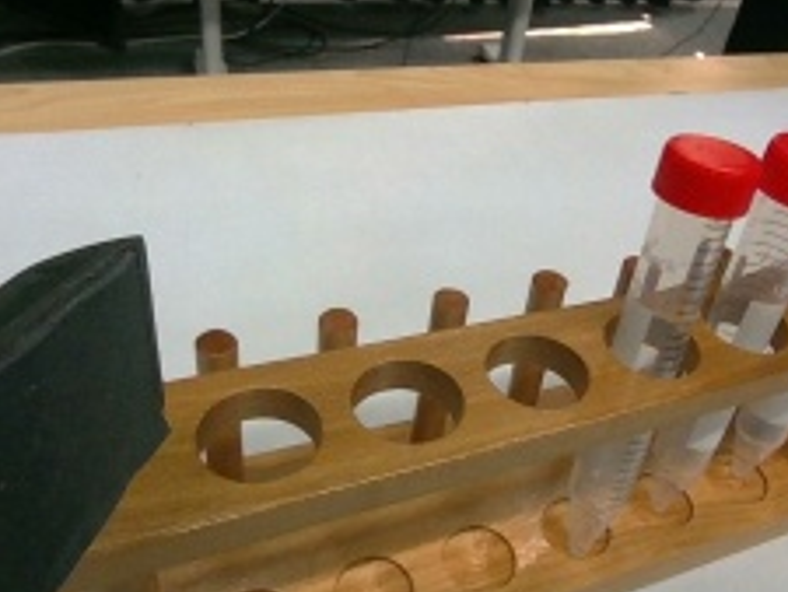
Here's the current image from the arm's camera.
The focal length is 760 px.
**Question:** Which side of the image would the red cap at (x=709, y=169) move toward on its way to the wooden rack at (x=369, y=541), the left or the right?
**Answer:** Left.

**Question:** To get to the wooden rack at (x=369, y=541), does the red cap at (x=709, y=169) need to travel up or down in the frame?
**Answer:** Down.

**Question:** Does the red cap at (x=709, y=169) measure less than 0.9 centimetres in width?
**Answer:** No.

